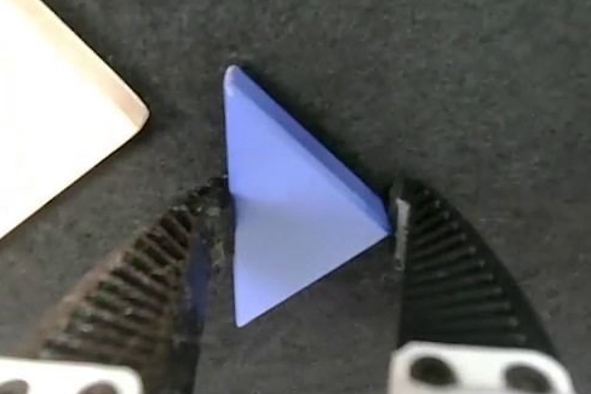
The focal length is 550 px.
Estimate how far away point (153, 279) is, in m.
0.10
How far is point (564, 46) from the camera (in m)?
0.10
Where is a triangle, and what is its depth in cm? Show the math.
Pixel: (307, 213)
Edges: (232, 196), (369, 189)
Apparent size = √((369 − 232)² + (196 − 189)²) = 137 px
Actual size ≈ 3.0 cm
Distance = focal length × actual size / apparent size = 550 × 3.0 / 137 = 12.0 cm
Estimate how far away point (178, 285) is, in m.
0.10
